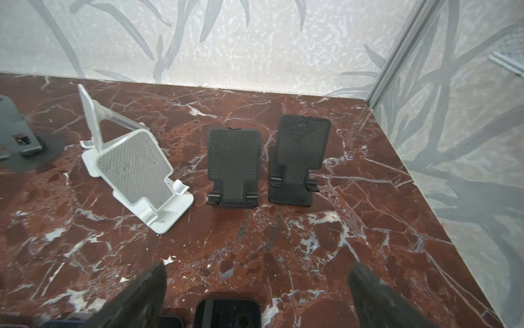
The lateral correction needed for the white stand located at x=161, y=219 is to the left.
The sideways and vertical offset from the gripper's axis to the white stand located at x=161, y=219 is 13.4 cm to the left and 8.9 cm down.
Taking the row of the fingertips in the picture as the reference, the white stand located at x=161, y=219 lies above it.
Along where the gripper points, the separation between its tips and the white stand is 13.4 cm.
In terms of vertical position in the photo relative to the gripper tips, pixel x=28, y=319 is further down.
